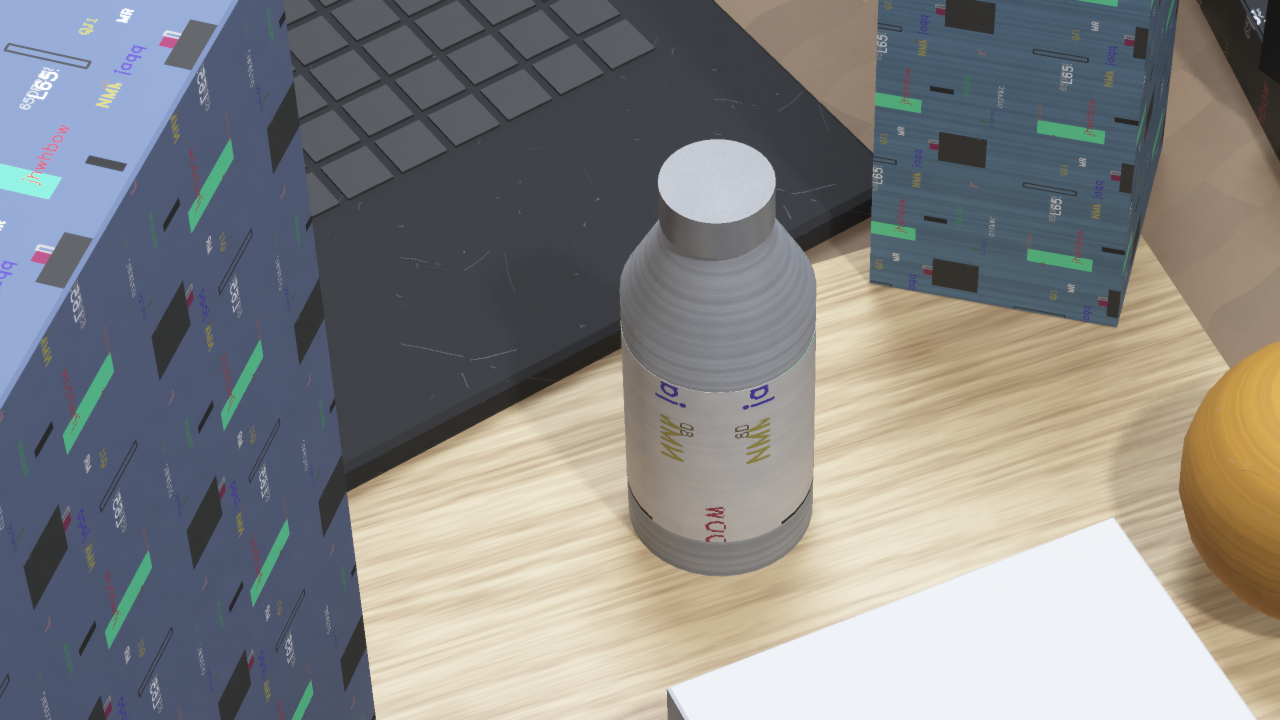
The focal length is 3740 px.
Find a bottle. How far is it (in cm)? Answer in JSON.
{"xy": [719, 368], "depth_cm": 96.7}
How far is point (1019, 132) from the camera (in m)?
1.041
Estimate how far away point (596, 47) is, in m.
1.155
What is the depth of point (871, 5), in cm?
118.4
